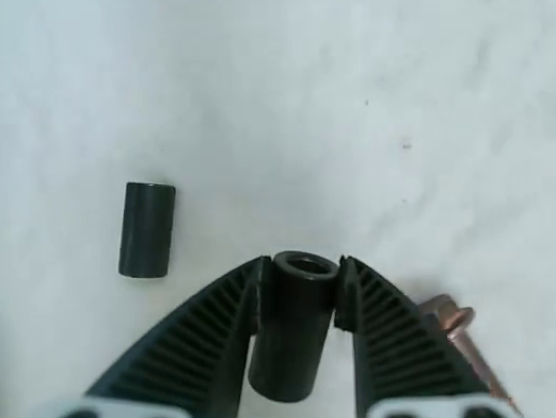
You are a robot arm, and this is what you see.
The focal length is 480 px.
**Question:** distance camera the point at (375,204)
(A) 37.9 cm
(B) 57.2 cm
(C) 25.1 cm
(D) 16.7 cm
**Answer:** D

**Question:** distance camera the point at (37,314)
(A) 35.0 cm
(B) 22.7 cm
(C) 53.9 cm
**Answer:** B

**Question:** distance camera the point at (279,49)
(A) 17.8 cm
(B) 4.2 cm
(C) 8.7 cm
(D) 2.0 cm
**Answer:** A

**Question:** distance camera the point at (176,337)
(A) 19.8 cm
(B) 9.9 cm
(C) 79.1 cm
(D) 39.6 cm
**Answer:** B

